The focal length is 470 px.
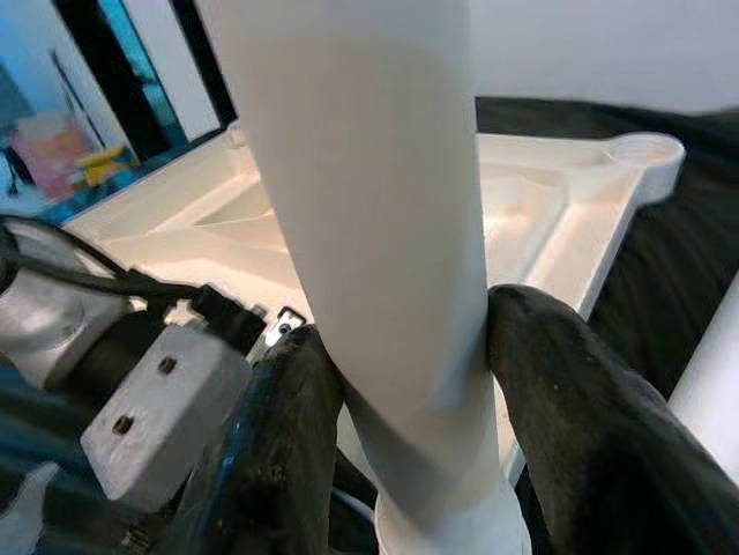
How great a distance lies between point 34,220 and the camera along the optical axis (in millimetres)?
185

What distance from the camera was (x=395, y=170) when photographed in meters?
0.06

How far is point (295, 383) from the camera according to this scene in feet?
0.23

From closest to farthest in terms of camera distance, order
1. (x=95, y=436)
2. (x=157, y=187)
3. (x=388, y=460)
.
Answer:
(x=388, y=460) → (x=95, y=436) → (x=157, y=187)

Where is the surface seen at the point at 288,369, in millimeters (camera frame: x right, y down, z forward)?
(-13, 15, 73)

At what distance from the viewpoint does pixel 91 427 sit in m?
0.15

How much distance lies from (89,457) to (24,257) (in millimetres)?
74

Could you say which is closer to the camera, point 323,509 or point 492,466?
point 323,509

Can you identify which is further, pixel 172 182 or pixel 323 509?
pixel 172 182

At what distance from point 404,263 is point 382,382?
0.077ft

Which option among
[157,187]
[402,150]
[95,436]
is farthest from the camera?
[157,187]

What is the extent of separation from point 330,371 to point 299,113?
4.4cm

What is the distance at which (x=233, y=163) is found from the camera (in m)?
0.58

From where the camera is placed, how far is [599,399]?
0.200 ft

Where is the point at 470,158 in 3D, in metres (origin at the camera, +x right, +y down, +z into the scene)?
(0.015, -0.017, 0.069)

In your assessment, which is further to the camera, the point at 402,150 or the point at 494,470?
the point at 494,470

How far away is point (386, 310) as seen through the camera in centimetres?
7.2

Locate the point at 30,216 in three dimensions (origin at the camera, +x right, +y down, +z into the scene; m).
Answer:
(-0.136, -0.022, 0.187)

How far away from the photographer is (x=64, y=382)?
0.17 meters

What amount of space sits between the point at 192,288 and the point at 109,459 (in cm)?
5.9

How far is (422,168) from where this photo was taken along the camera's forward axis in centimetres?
6.4
